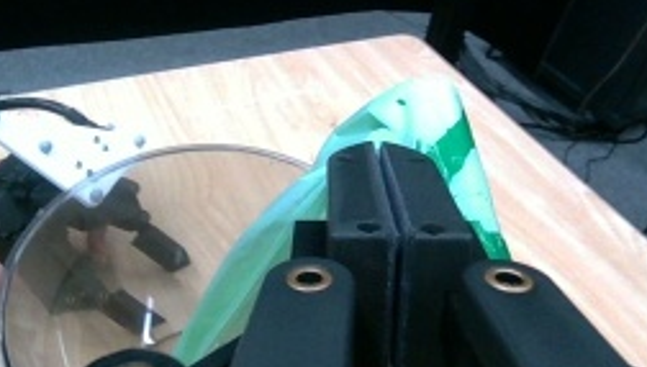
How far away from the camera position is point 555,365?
2.21 inches

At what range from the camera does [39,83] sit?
150.1 cm

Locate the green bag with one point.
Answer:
(419, 134)

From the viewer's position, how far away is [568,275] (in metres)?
0.472

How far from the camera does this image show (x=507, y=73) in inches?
73.20

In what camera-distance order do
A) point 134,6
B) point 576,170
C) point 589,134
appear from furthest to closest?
1. point 589,134
2. point 576,170
3. point 134,6

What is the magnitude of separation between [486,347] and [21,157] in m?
0.280

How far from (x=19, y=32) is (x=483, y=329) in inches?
53.46

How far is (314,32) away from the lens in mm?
1885

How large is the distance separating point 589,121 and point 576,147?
8.6cm

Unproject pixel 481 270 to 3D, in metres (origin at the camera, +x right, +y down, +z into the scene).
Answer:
(0.021, 0.011, 0.074)

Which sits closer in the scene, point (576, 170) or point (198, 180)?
point (198, 180)

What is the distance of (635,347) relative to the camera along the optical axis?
16.93 inches

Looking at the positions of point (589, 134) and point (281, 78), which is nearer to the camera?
point (281, 78)

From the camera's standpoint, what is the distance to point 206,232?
1.002 feet

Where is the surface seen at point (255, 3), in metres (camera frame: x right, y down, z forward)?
(-0.174, -0.458, 1.406)

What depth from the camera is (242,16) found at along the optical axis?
1.432m
